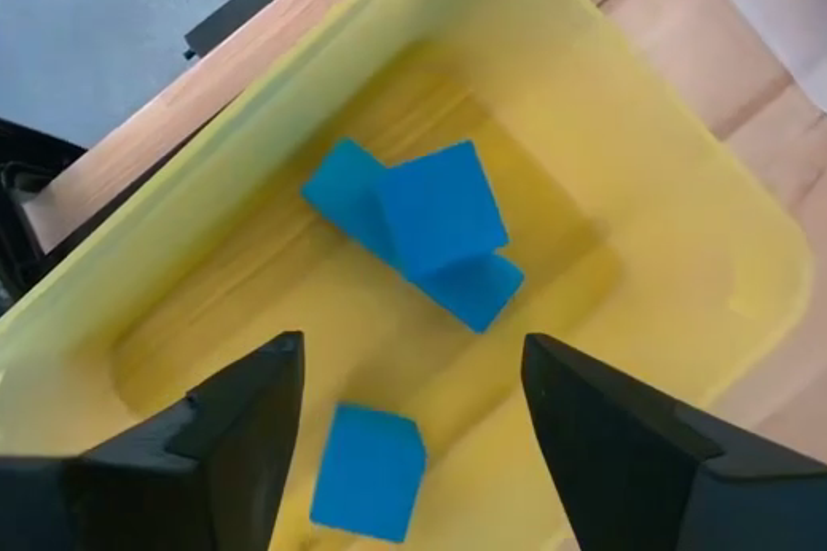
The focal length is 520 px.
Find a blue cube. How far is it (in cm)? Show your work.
Location: (375, 454)
Edge pixels: (322, 460), (419, 485)
Apparent size = √((419 − 322)² + (485 − 460)²) = 100 px
Actual size ≈ 3.0 cm
Distance = focal length × actual size ÷ apparent size = 520 × 3.0 ÷ 100 = 15.6 cm
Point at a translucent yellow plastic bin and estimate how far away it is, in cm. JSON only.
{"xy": [657, 249], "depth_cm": 17.0}
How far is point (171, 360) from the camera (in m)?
0.181
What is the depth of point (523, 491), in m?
0.184
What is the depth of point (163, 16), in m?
1.004
